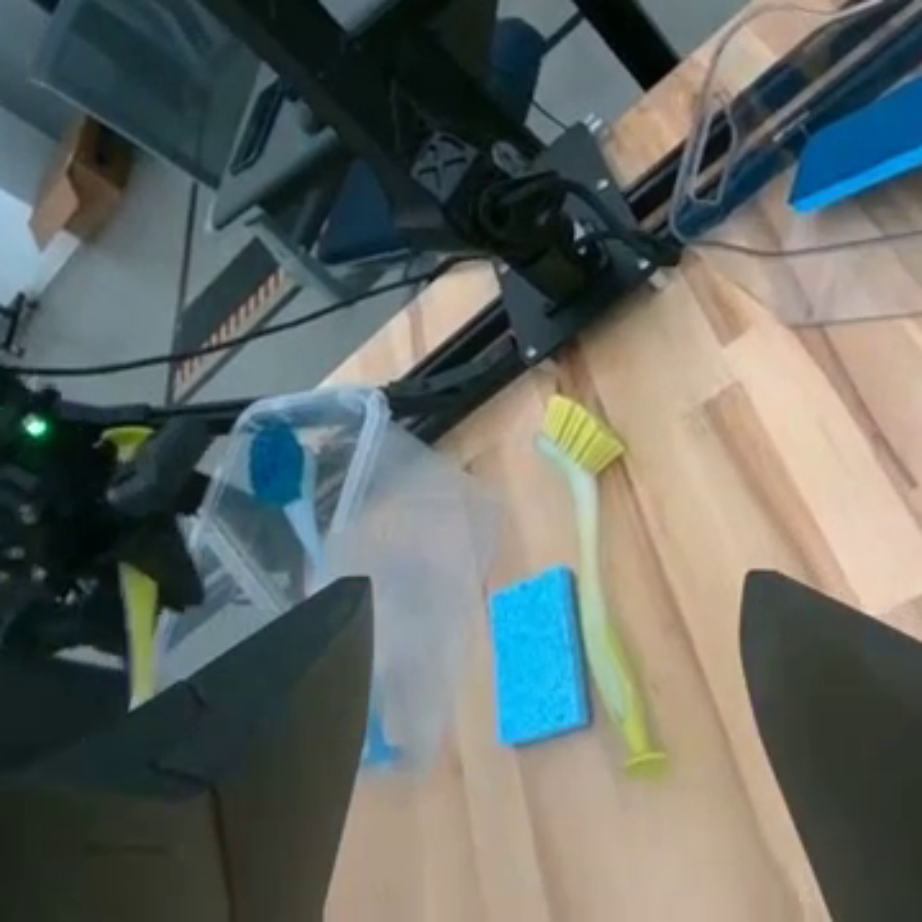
**real length of the blue sponge @ <533, 605>?**
10.4cm.

**Say the depth of the blue brush @ <277, 459>.**
62.3cm.

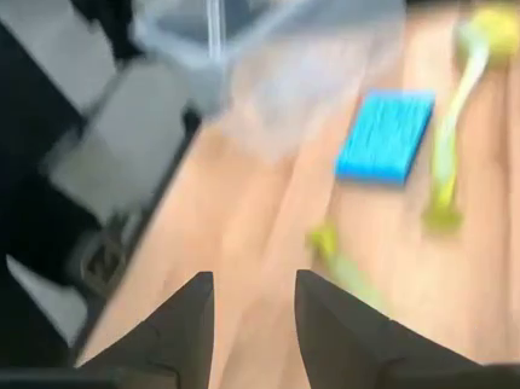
**Say the depth of the blue sponge @ <380, 150>.**
35.9cm.

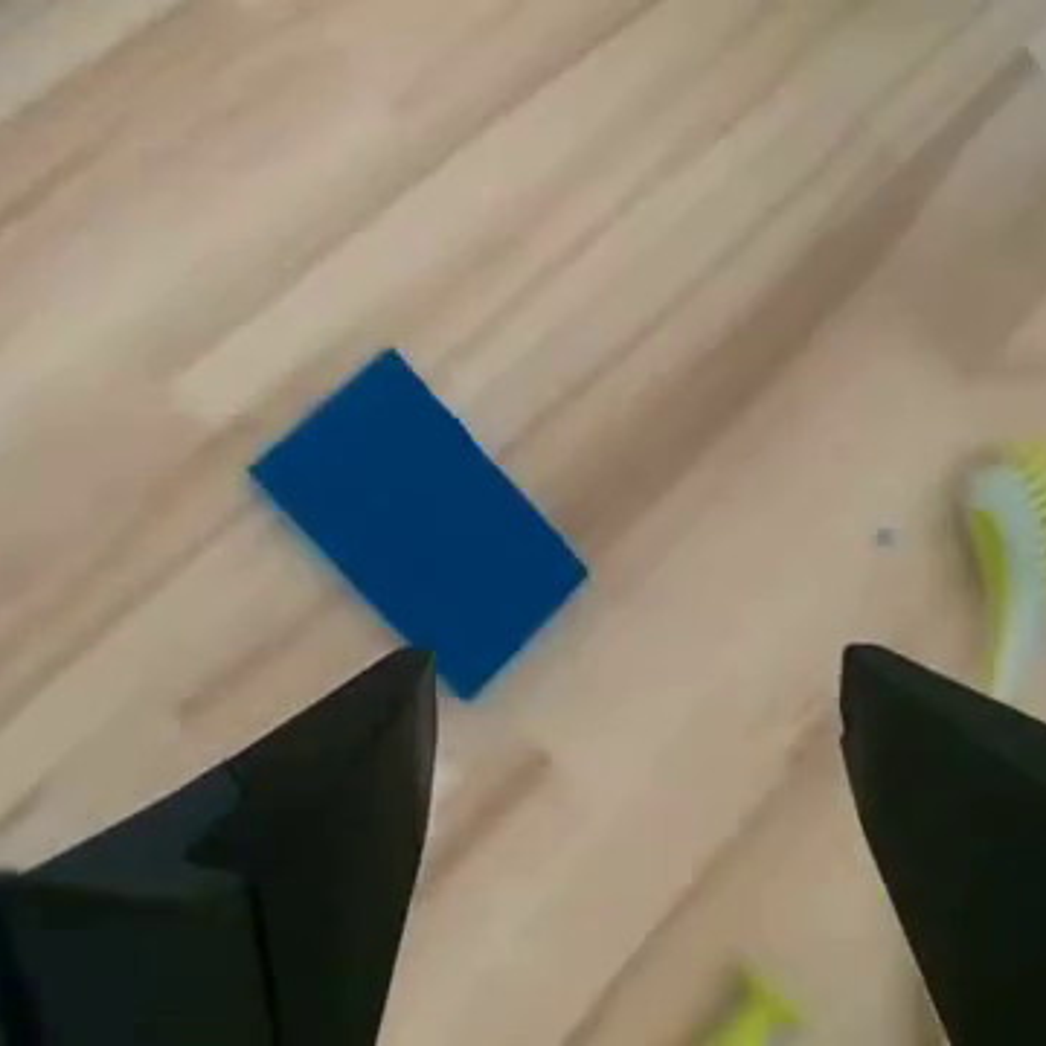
**Say the depth of the blue sponge @ <382, 477>.**
30.9cm.

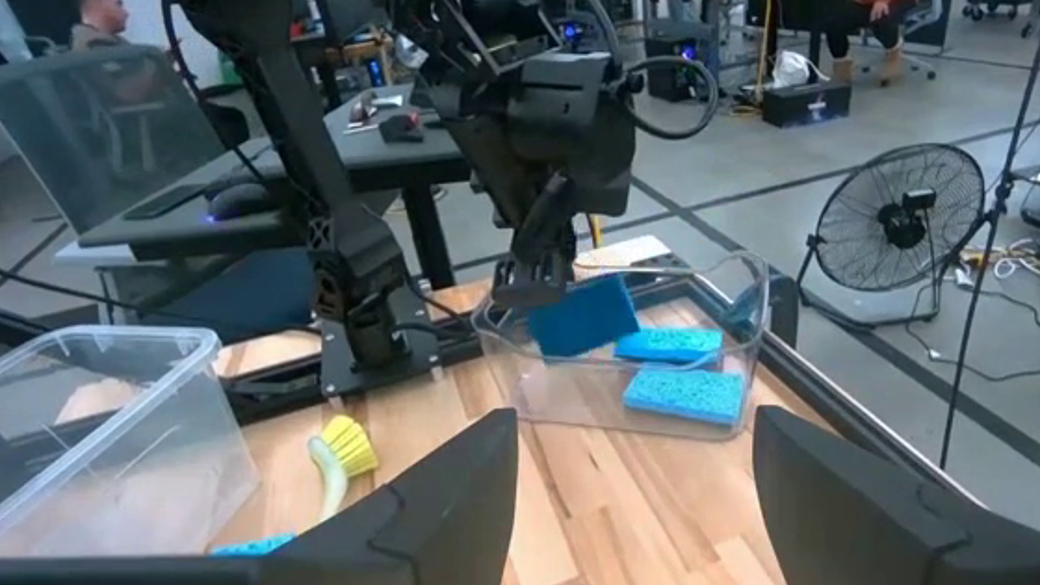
**Say the depth of the blue sponge @ <702, 396>.**
53.7cm.

